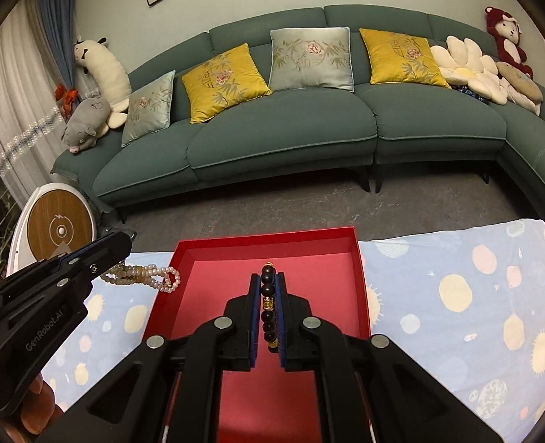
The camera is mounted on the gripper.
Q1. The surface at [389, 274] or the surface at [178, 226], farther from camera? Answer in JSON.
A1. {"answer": "surface at [178, 226]"}

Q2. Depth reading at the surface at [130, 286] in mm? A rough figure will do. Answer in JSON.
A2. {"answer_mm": 322}

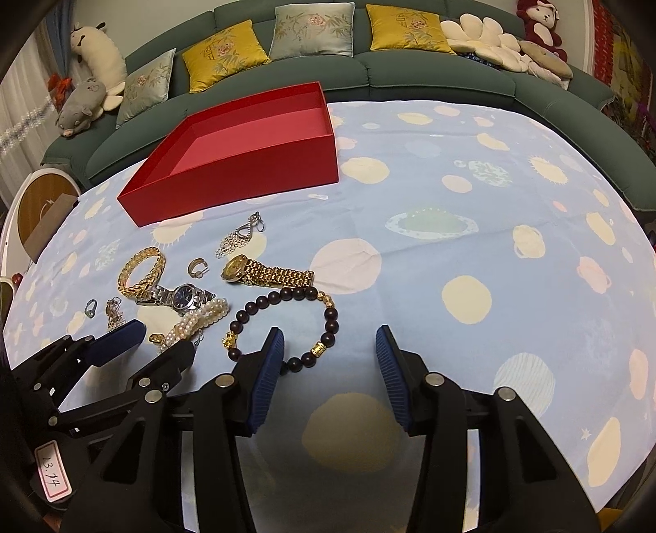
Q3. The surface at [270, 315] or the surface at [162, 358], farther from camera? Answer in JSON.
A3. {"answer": "surface at [270, 315]"}

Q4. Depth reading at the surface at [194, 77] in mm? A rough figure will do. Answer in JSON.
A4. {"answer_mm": 863}

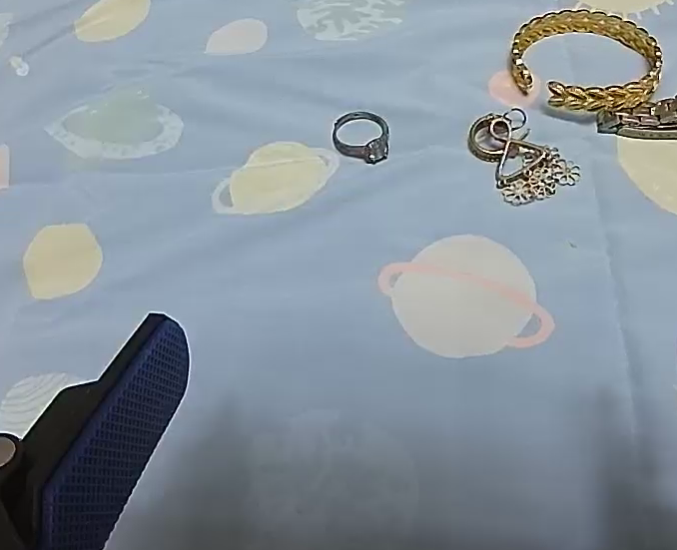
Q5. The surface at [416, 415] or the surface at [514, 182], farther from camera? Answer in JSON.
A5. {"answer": "surface at [514, 182]"}

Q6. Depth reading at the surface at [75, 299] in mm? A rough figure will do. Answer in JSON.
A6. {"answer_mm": 209}

